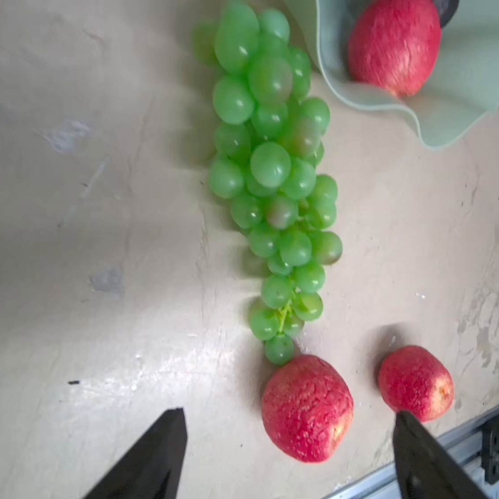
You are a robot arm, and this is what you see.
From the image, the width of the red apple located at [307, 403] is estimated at 5 centimeters.
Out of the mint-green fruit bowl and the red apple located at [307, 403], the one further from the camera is the mint-green fruit bowl.
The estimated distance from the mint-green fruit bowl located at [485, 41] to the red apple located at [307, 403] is 28 centimeters.
